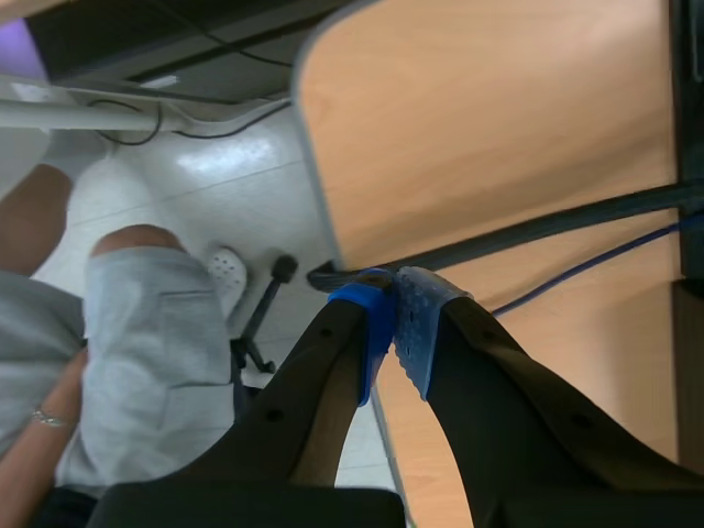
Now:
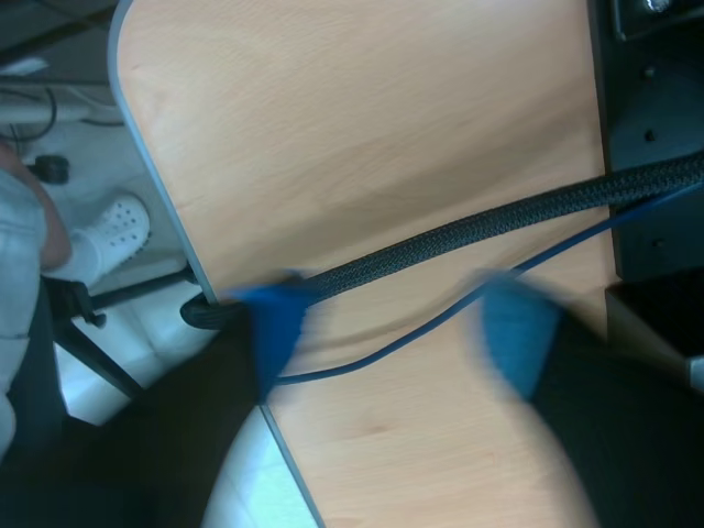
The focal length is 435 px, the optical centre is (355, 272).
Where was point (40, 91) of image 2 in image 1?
[148, 104]
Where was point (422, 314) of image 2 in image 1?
[512, 293]
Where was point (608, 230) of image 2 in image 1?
[677, 233]
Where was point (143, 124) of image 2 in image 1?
[311, 125]
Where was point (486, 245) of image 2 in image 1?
[571, 239]
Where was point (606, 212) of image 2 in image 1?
[676, 216]
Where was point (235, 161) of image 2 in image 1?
[378, 157]
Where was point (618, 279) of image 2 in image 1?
[682, 276]
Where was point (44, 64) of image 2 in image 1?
[176, 80]
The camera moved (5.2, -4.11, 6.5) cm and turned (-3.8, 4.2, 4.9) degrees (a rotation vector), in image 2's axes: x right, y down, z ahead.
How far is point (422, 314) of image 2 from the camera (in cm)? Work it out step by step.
In image 1: (512, 293)
Lens distortion: small
Without the rotation = (512, 293) rotated by (3.8, -4.2, -4.9) degrees = (477, 252)
Disparity in y = 252 - 314 = -62 px
Pixels from centre = 252 - 272 = -20 px
Depth = (focal length * move down - pixels from centre * move ahead) / disparity = (435 * (-4.11) - (-20) * 6.5) / (-62) = (-1787.85 - (-130)) / (-62) = -1657.85 / (-62) = 26.7 cm
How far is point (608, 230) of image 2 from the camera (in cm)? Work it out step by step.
In image 1: (677, 233)
Lens distortion: small
Without the rotation = (677, 233) rotated by (3.8, -4.2, -4.9) degrees = (628, 181)
Disparity in y = 181 - 230 = -49 px
Pixels from centre = 181 - 272 = -91 px
Depth = (focal length * move down - pixels from centre * move ahead) / disparity = (435 * (-4.11) - (-91) * 6.5) / (-49) = (-1787.85 - (-591.5)) / (-49) = -1196.35 / (-49) = 24.4 cm
